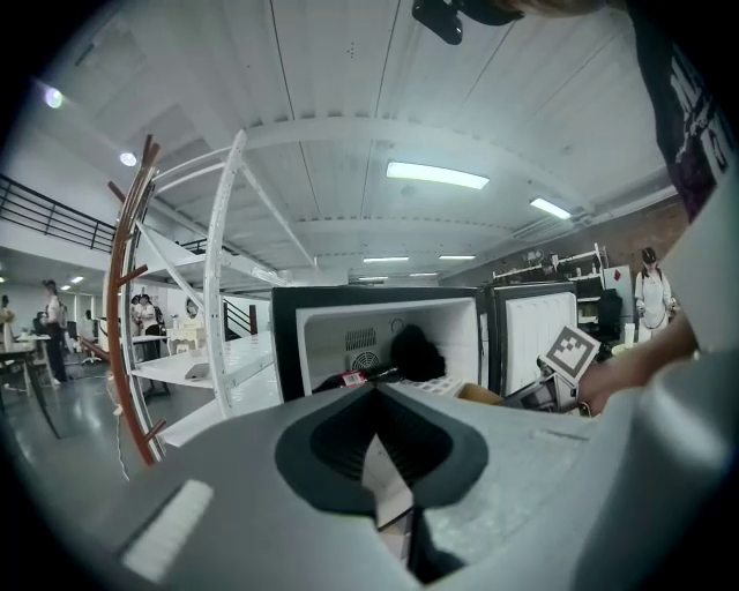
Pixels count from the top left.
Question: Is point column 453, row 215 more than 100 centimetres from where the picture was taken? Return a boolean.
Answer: true

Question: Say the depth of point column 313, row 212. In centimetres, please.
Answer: approx. 274.3 centimetres

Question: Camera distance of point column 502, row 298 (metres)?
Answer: approx. 0.330 metres

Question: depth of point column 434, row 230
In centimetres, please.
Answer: approx. 352.2 centimetres

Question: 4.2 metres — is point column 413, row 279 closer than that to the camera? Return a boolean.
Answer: false

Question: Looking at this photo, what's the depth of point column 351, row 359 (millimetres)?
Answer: approx. 406 millimetres

